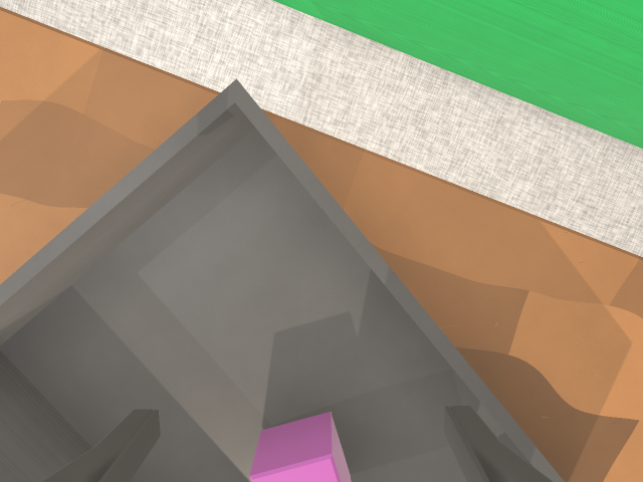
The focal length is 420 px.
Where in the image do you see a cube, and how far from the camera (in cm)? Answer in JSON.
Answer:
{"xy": [300, 453], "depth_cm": 22.1}

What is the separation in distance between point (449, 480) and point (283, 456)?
0.111 meters

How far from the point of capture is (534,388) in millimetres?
256

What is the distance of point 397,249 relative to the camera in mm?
246

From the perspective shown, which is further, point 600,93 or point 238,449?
point 600,93

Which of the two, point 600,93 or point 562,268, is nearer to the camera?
point 562,268

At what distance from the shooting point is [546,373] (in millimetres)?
255

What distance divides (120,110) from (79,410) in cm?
17.9

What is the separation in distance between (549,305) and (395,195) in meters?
0.113

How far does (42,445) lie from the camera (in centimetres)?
23.3

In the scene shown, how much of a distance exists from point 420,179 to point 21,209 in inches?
9.04

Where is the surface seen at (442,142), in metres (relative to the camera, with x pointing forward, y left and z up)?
(1.039, -0.297, 0.243)

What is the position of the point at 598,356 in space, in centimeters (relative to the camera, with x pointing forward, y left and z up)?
(25.3, -16.6, -6.9)

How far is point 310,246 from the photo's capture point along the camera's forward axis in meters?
0.243

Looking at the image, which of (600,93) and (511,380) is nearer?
(511,380)

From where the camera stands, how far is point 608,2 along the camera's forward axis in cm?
57.3

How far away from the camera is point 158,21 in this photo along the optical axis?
3.304 feet

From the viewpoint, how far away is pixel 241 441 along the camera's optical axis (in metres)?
0.257

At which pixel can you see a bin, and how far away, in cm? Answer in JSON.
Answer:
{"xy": [227, 323], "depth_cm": 24.8}
